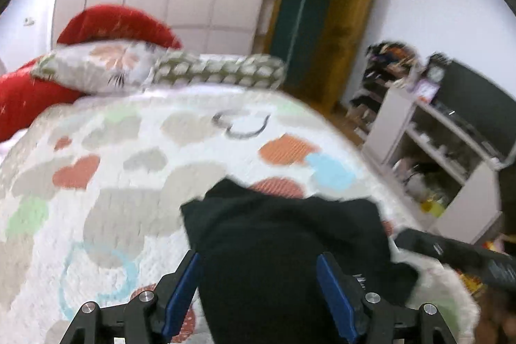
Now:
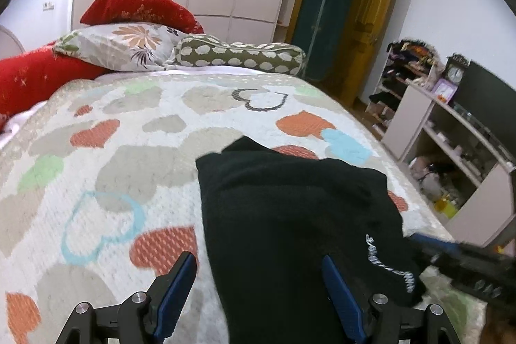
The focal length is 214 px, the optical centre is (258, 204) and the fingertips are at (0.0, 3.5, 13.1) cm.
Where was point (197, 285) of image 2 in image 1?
[196, 338]
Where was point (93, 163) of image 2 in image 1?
[77, 208]
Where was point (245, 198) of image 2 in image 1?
[233, 250]
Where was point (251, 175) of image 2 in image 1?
[238, 225]
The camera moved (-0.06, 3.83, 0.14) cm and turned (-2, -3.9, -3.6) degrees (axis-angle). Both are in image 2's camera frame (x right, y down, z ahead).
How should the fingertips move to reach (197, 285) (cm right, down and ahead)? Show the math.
Match in image 1: (196, 338)
Lens distortion: too large to triangulate
Depth ≈ 14.8 cm
Right of the camera ≈ -4.5 cm
Down from the camera ≈ 6.1 cm
Offset = (right, down, depth) - fingertips = (-4.5, 6.1, 14.8) - (0.0, 3.5, 13.1) = (-4.5, 2.6, 1.7) cm
Between the fingers? no
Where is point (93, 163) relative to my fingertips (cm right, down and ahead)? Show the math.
Match in image 1: (77, 208)
Lens distortion: too large to triangulate
Depth ≈ 21.1 cm
Right of the camera ≈ -21.3 cm
Down from the camera ≈ -5.3 cm
Offset = (right, down, depth) - fingertips = (-21.3, -5.3, 21.1) - (0.0, 3.5, 13.1) = (-21.3, -8.8, 8.0) cm
Between the fingers? no
